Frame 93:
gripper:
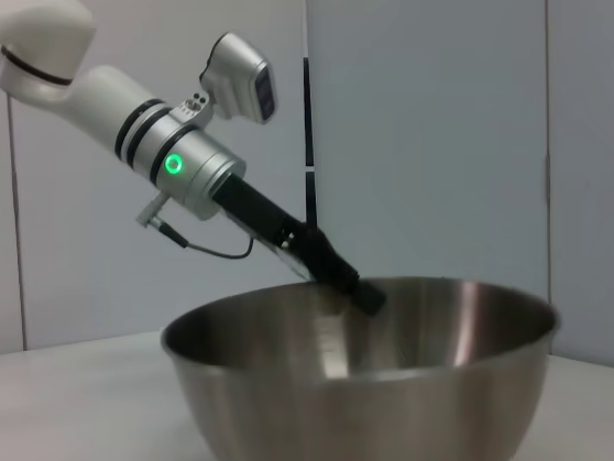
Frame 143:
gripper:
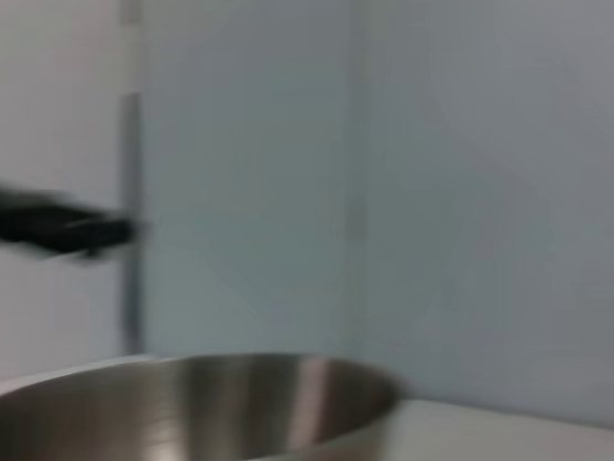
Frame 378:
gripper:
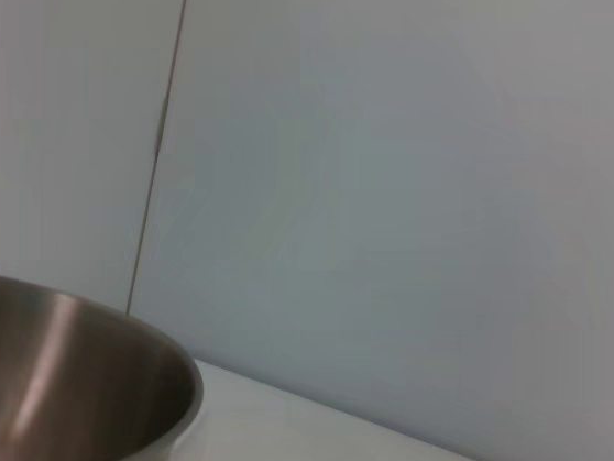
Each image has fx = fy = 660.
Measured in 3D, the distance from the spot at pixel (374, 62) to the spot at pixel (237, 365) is 268 mm.
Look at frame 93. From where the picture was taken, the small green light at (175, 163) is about 489 mm away.
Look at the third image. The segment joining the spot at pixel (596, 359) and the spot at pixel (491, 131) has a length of 168 mm.
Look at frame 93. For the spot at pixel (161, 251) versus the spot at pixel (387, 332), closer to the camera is the spot at pixel (387, 332).
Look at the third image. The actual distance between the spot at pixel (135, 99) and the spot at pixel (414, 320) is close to 308 mm.
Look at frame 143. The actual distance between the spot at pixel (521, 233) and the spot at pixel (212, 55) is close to 484 mm.
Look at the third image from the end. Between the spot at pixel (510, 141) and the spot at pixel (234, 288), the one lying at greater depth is the spot at pixel (234, 288).
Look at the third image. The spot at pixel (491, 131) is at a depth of 465 mm.
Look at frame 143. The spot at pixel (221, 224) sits 892 mm from the camera.
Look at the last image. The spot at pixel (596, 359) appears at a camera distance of 441 mm.
